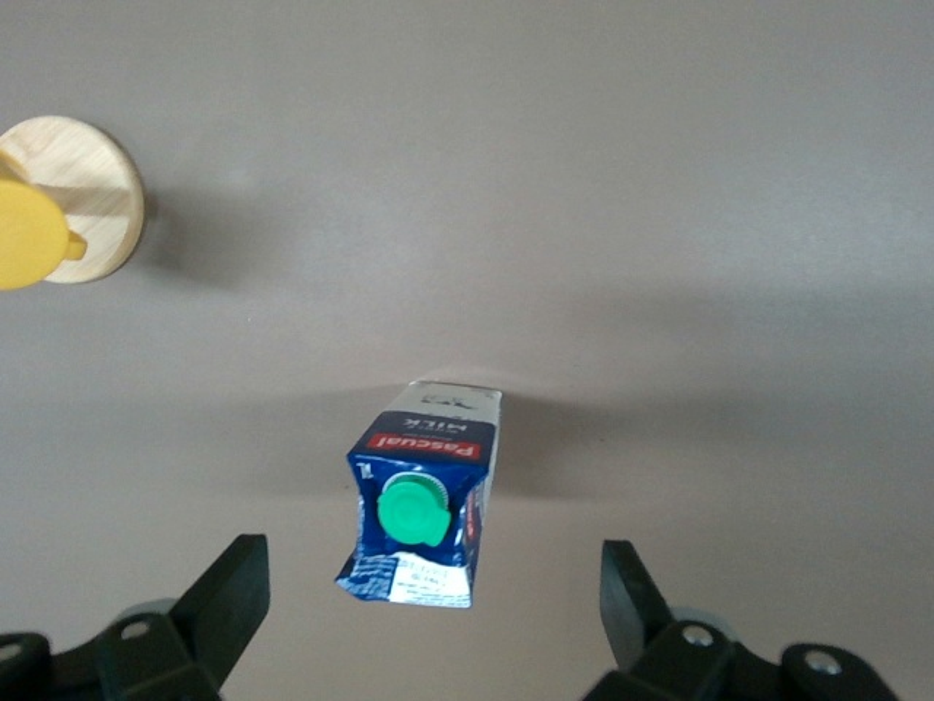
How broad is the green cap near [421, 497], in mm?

35 millimeters

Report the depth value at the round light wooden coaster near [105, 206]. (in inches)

17.6 inches

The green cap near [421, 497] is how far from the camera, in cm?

26.6 centimeters

